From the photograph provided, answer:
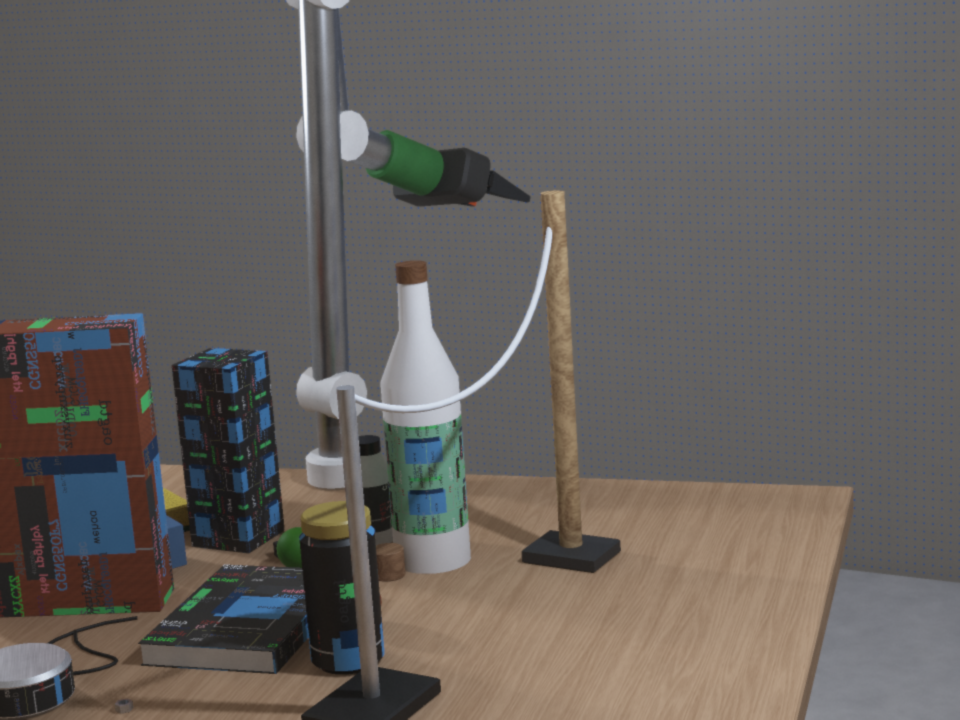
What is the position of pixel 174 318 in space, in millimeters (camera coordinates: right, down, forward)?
(-824, -112, 4640)

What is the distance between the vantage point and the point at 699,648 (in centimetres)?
147.3

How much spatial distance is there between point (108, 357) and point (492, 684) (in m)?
0.46

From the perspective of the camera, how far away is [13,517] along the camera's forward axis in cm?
161.3

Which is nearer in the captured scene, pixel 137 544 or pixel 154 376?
pixel 137 544

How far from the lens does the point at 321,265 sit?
6.230ft

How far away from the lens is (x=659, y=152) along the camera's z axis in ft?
12.74

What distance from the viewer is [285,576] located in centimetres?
163.8

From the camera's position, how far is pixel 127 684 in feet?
4.84

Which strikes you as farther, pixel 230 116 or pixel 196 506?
pixel 230 116

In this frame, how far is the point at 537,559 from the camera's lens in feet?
5.51

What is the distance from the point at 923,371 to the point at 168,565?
2.43 meters

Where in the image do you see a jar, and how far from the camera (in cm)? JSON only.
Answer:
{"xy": [335, 588], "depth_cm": 144.1}

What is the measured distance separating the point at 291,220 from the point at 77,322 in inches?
110.82

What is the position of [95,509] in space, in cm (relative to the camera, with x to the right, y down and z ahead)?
(-35.9, 13.9, 160.6)

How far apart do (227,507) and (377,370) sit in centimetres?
262.3

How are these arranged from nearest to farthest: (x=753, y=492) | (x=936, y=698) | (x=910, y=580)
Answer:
1. (x=753, y=492)
2. (x=936, y=698)
3. (x=910, y=580)

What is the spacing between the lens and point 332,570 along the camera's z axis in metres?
1.44
